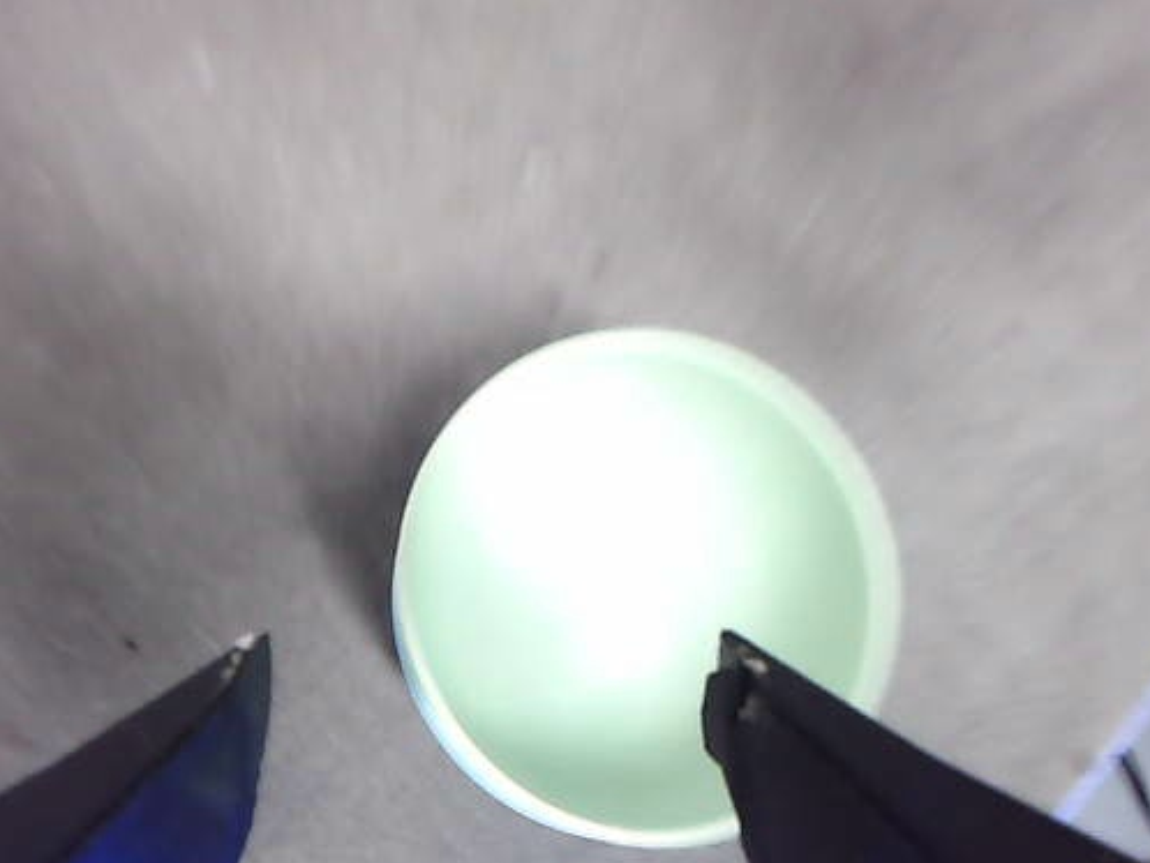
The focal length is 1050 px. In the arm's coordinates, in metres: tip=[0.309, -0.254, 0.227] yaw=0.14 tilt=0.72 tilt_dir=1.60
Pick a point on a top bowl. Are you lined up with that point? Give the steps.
Top bowl: pixel (640, 575)
Going straight down, the gripper lands at: (425, 781)
Error right in the picture: about 0.073 m
Error up in the picture: about 0.067 m
Picture right, in the arm's axes = (cos(yaw), sin(yaw)) = (cos(0.14), sin(0.14)) = (0.990, 0.140)
Picture up, in the arm's axes = (-sin(yaw), cos(yaw)) = (-0.140, 0.990)
Move = error right * picture right + error up * picture up = 0.073 * (0.990, 0.140) + 0.067 * (-0.140, 0.990) = (0.063, 0.077) m
New position = tip + move = (0.309, -0.254) + (0.063, 0.077) = (0.372, -0.177) m
Distance to move = sqrt(0.063^2 + 0.077^2) = 0.099 m
Lined up (within 0.02 m)? 0.099 >= 0.02, so no
